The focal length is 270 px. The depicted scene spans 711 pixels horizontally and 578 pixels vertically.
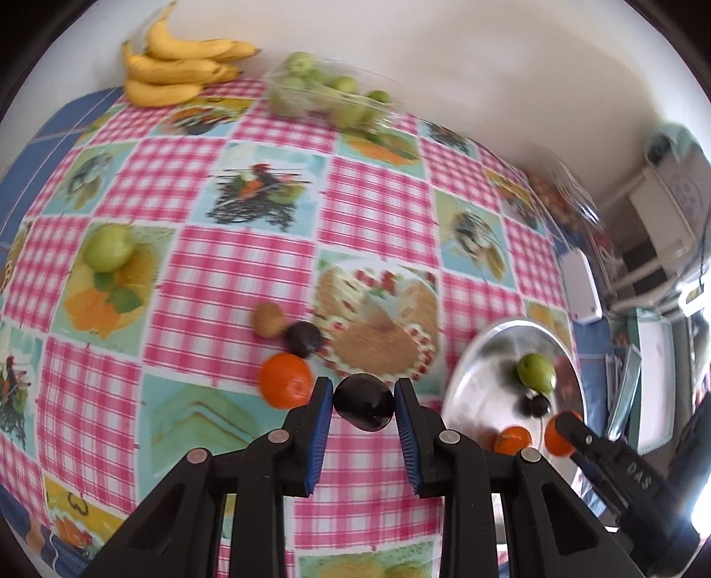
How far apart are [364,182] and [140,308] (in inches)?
9.62

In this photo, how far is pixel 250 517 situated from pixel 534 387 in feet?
0.90

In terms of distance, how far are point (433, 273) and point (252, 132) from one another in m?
0.26

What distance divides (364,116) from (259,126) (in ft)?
0.41

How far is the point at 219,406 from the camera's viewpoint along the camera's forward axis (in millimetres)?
160

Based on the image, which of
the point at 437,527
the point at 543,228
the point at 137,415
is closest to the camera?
the point at 137,415

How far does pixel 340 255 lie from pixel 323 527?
0.711ft

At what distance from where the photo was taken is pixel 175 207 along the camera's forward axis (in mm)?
193

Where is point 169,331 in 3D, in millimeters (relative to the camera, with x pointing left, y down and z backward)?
(139, 14, -164)

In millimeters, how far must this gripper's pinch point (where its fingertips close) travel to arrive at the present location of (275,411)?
78

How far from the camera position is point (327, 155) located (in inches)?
10.41

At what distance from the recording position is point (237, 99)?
26.7 centimetres

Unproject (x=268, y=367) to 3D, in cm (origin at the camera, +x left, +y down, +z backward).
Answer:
(5.5, 3.3, -15.6)

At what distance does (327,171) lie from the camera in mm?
257

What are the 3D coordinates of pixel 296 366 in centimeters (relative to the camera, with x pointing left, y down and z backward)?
(3.9, 3.3, -16.2)

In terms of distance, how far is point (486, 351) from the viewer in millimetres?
234

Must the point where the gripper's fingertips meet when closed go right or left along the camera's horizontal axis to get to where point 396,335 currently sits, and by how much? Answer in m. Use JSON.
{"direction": "right", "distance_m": 0.030}

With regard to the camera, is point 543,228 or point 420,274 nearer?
point 420,274

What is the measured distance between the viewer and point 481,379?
0.760 ft

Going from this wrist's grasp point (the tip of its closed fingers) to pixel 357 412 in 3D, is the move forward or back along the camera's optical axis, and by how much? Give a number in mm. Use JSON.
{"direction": "back", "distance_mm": 18}

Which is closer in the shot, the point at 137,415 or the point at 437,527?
the point at 137,415

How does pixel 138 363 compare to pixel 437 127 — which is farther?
pixel 437 127

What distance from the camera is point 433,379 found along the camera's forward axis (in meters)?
0.22

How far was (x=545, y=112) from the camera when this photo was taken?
0.32 metres

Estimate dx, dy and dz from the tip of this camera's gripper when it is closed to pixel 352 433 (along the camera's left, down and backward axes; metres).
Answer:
(0.005, 0.052, -0.053)

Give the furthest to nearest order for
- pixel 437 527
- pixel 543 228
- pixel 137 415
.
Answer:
pixel 543 228 > pixel 437 527 > pixel 137 415

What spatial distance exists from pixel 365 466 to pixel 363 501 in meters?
0.03
